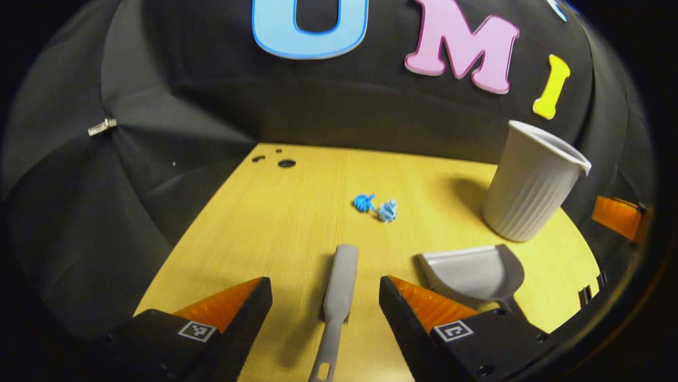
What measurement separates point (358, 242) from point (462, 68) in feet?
1.988

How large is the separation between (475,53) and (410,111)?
31.2 cm

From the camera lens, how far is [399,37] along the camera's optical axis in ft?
1.401

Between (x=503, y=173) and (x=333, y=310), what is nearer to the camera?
(x=333, y=310)

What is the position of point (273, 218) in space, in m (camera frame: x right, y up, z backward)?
(-0.137, -0.067, -0.442)

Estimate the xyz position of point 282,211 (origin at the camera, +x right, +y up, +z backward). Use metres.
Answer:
(-0.122, -0.053, -0.465)

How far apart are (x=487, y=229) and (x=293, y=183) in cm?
51.5

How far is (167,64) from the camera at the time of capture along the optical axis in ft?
1.380

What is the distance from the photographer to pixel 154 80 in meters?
0.419

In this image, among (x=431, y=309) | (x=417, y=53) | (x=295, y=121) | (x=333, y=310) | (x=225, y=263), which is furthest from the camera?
(x=295, y=121)

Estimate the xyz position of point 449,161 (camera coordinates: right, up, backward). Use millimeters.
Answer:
(434, 123, -770)

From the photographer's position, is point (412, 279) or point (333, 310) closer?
point (333, 310)

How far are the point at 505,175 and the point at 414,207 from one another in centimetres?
24.1

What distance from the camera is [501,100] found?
0.523 metres

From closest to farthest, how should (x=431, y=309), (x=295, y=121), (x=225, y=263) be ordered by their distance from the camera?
1. (x=431, y=309)
2. (x=225, y=263)
3. (x=295, y=121)

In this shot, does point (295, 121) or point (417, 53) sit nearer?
point (417, 53)

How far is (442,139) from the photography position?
0.666m

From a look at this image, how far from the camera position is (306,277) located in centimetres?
32.7

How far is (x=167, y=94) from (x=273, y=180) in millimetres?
499

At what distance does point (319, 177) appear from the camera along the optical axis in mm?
601

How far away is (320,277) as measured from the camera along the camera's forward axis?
33.1 cm

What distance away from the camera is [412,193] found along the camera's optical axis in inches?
22.20

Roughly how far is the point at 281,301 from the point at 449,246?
0.341 m
